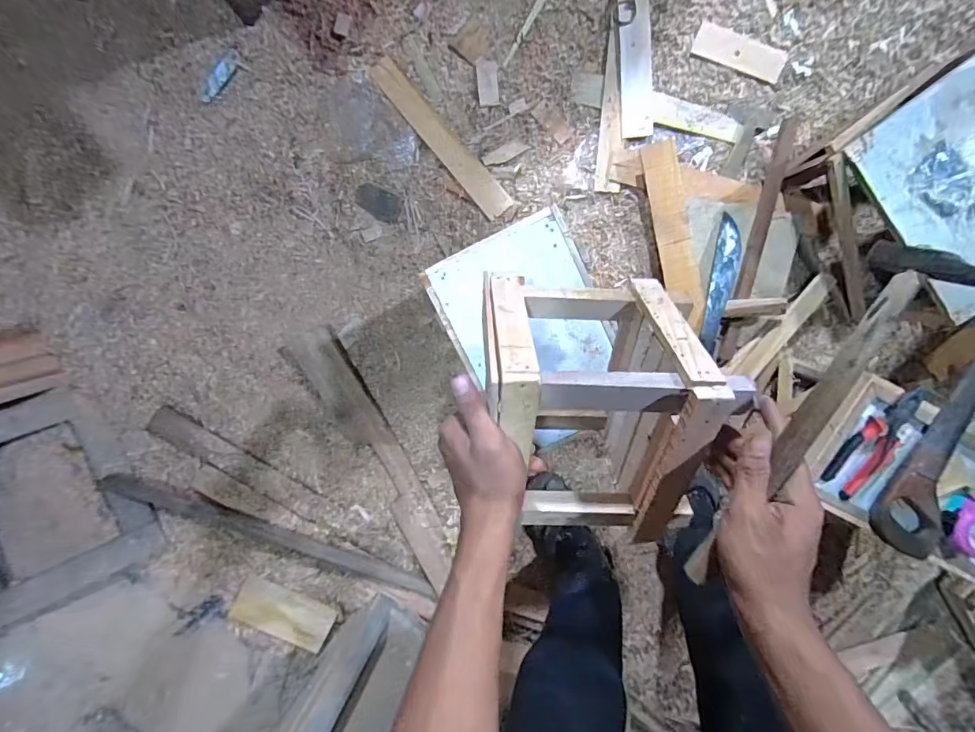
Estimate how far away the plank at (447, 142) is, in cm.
83.4
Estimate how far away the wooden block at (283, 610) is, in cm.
99.0
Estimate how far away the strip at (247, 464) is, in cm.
92.3
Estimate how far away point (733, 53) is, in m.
0.817
